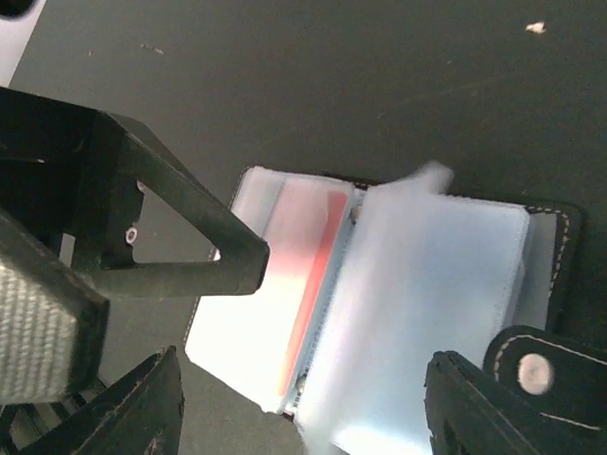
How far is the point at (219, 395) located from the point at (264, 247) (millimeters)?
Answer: roughly 109 mm
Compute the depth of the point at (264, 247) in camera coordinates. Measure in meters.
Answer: roughly 0.128 m
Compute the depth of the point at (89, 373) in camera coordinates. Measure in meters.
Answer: roughly 0.064 m
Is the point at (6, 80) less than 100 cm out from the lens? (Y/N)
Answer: Y
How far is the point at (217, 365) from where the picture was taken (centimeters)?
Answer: roughly 19.3 cm
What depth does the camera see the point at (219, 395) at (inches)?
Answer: roughly 8.0 in
